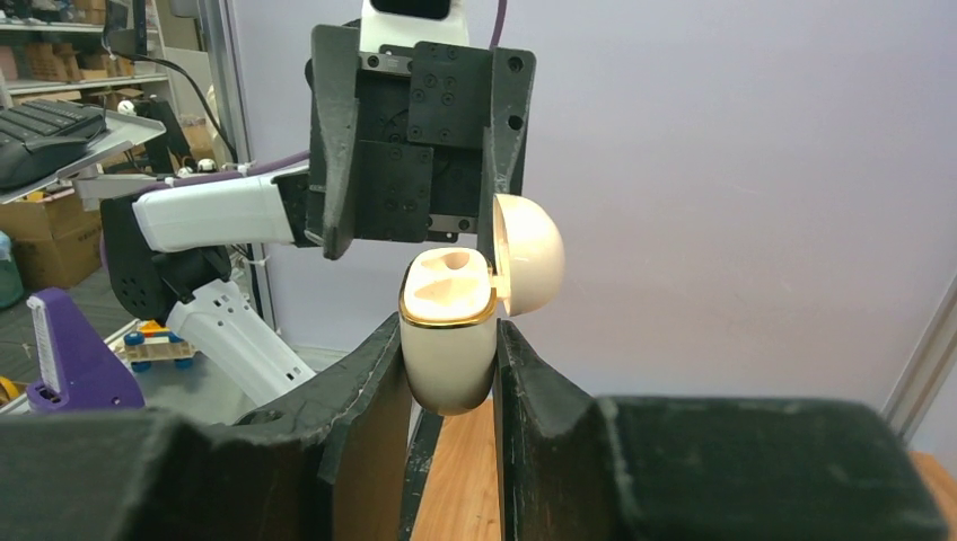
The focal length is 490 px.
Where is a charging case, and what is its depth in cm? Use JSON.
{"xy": [453, 292], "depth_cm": 10.8}
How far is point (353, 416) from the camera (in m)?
0.074
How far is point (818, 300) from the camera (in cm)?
68.8
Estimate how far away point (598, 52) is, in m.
0.602
